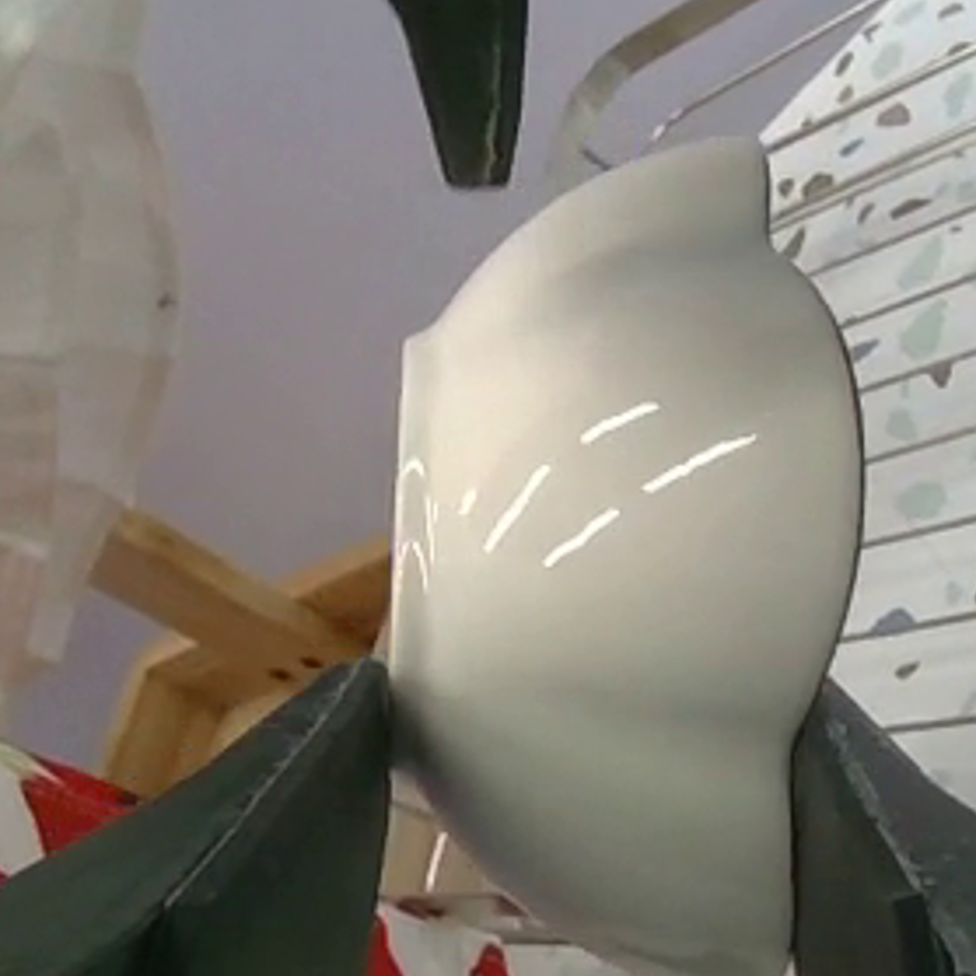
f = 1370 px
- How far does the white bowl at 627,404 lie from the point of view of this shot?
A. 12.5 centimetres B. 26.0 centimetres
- A.
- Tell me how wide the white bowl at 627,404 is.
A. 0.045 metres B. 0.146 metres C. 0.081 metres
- A.
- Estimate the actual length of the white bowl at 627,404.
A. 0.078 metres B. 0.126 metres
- A.
